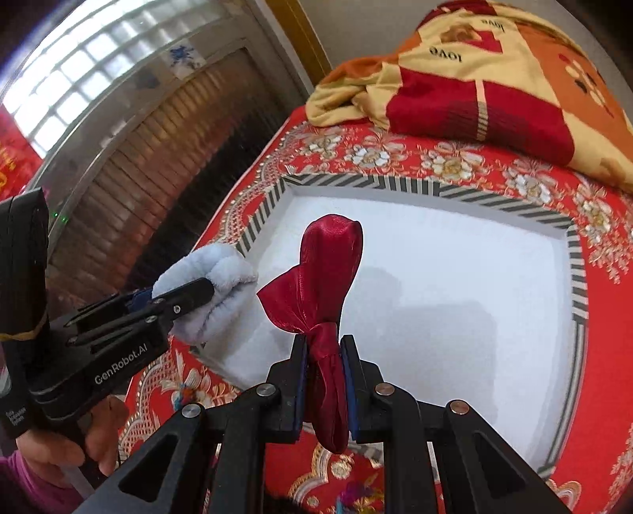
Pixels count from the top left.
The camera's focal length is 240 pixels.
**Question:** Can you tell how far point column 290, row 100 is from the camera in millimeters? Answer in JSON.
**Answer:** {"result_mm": 540}

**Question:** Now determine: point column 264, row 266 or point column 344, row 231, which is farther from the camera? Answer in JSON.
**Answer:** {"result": "point column 264, row 266"}

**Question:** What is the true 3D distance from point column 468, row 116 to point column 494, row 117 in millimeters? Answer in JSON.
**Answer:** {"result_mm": 36}

